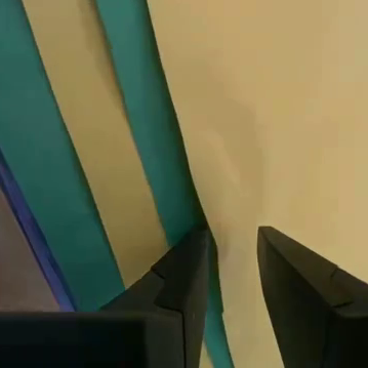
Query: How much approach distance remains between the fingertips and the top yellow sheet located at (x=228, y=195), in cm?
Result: 1.3 cm more.
